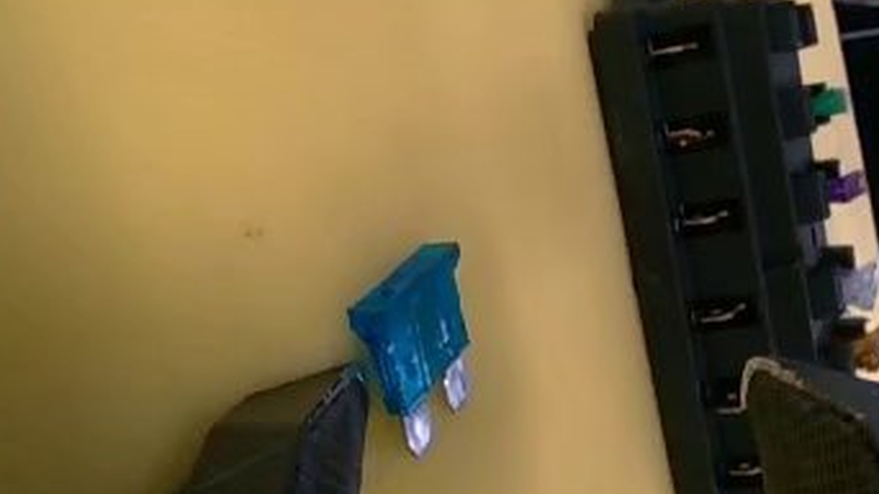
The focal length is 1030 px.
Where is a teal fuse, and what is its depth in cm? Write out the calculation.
Position in the image: (412, 333)
Opposite edges: (401, 264), (423, 454)
Span in the image = √((423 − 401)² + (454 − 264)²) = 191 px
Physical span ≈ 2.0 cm
Depth = focal length × physical span ÷ span in the image = 1030 × 2.0 ÷ 191 = 10.8 cm
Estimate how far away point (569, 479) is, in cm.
14.2
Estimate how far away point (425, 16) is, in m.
0.124
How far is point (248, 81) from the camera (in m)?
0.093
